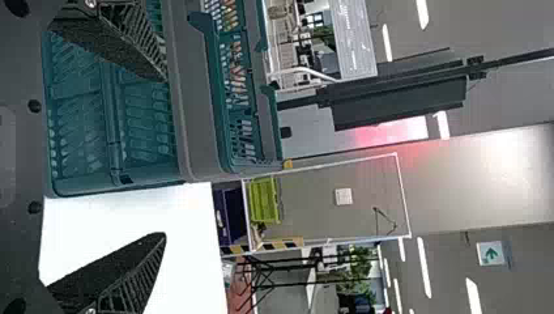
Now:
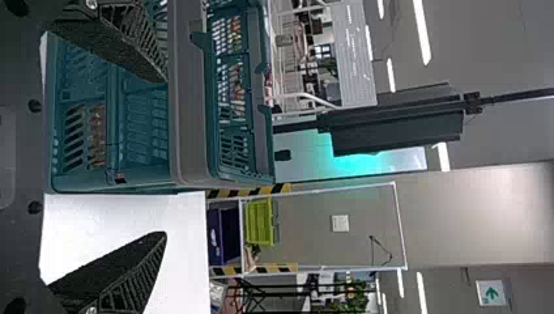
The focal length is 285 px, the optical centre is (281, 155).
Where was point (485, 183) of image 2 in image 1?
[485, 149]
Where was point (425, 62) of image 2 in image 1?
[422, 25]
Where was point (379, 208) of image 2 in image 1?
[381, 180]
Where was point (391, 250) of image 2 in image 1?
[395, 220]
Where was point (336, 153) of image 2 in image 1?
[337, 128]
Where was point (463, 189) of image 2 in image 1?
[464, 155]
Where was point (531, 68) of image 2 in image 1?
[534, 27]
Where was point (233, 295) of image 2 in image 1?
[241, 271]
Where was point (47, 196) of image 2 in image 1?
[49, 200]
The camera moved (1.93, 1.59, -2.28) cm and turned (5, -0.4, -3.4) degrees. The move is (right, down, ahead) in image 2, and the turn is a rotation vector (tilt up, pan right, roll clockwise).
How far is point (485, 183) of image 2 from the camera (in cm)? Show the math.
In image 1: (485, 149)
Lens distortion: small
Corrected for the turn = (485, 149) rotated by (-5, 0.4, 3.4) degrees = (488, 186)
Parallax in x = 488 - 485 = 3 px, too small to triangulate
Estimated depth ≈ 207.0 cm
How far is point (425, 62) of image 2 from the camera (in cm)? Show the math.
In image 1: (422, 25)
Lens distortion: small
Corrected for the turn = (422, 25) rotated by (-5, 0.4, 3.4) degrees = (426, 62)
Parallax in x = 426 - 425 = 1 px, too small to triangulate
Estimated depth ≈ 442.8 cm
